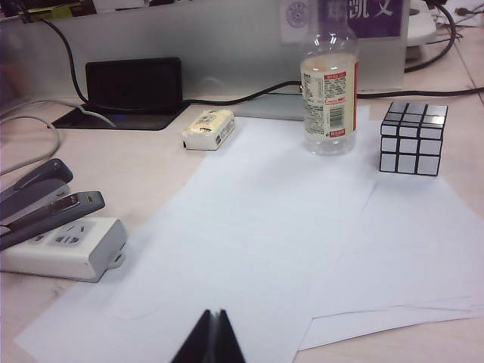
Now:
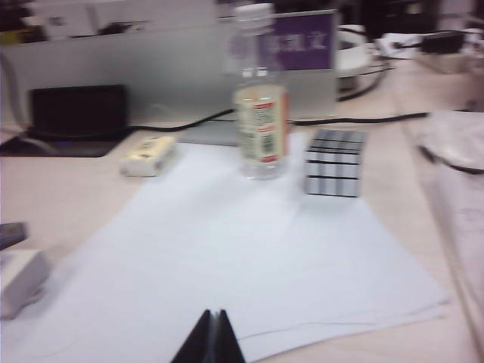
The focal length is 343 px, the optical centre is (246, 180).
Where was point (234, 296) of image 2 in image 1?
[312, 271]
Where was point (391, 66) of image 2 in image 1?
[458, 35]
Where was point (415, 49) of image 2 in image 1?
[481, 15]
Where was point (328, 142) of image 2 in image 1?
[405, 115]
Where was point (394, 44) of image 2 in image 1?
[459, 11]
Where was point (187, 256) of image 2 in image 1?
[258, 230]
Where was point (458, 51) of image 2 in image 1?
out of view
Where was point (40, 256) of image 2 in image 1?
[119, 224]
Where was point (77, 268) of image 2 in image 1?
[151, 238]
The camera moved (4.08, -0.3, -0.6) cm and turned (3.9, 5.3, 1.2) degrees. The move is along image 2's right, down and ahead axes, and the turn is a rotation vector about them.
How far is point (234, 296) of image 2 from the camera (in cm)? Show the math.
Same point in image 1: (312, 271)
Lens distortion: small
Corrected for the turn = (312, 271) rotated by (-3.9, -5.3, -1.2) degrees = (283, 294)
Disparity in x = 283 − 234 = 49 px
Pixels from centre = 283 − 246 = 37 px
Depth = (focal length × move right − pixels from centre × move ahead) ÷ disparity = (343 × 4.08 − 37 × (-0.6)) ÷ 49 = (1399.44 − (-22.2)) ÷ 49 = 1421.64 ÷ 49 = 29.0 cm
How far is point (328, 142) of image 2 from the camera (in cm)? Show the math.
Same point in image 1: (405, 115)
Lens distortion: small
Corrected for the turn = (405, 115) rotated by (-3.9, -5.3, -1.2) degrees = (365, 138)
Disparity in x = 365 − 328 = 37 px
Pixels from centre = 365 − 246 = 119 px
Depth = (focal length × move right − pixels from centre × move ahead) ÷ disparity = (343 × 4.08 − 119 × (-0.6)) ÷ 37 = (1399.44 − (-71.4)) ÷ 37 = 1470.84 ÷ 37 = 39.8 cm
